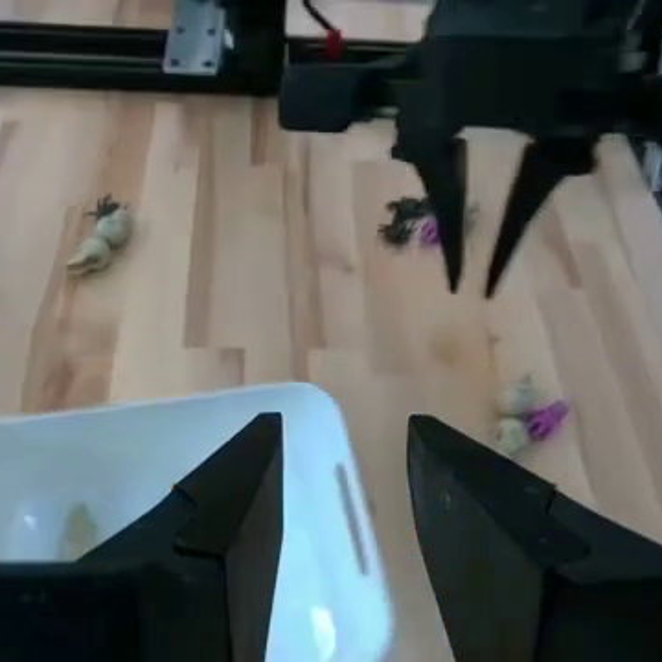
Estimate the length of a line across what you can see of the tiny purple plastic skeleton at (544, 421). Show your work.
Real size ≈ 3.0 cm
Opposite edges: (529, 429), (568, 409)
Size in pixels = √((568 - 529)² + (429 - 409)²) = 44 px
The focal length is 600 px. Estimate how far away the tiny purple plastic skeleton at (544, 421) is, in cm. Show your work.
Distance = focal length · real size / size in pixels = 600 · 3.0 / 44 = 40.9 cm
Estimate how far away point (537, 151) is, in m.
0.239
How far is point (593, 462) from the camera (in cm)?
38.5
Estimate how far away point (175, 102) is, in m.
0.549
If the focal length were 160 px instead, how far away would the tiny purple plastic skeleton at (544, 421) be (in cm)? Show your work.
Distance = focal length · real size / size in pixels = 160 · 3.0 / 44 = 10.9 cm
